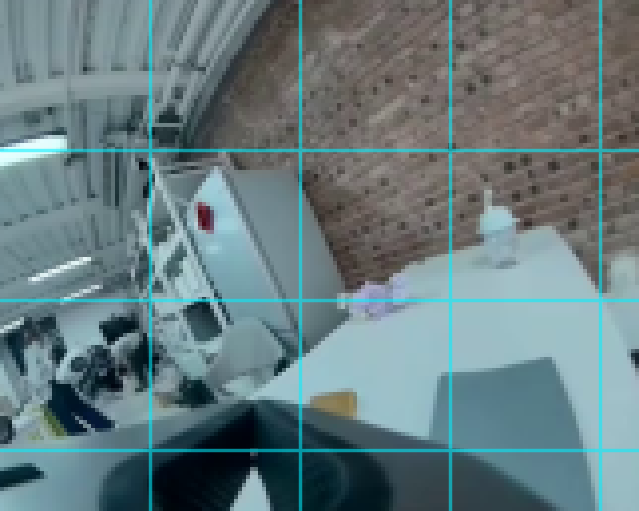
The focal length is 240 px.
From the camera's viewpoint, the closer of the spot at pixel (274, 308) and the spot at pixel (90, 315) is the spot at pixel (274, 308).
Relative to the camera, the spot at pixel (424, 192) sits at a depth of 119cm.
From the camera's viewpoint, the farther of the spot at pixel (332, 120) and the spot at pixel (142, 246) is the spot at pixel (142, 246).
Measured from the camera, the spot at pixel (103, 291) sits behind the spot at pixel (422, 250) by 182cm.
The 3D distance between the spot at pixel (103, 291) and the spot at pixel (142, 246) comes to 214cm.
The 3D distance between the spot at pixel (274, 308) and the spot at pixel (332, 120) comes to 110cm.
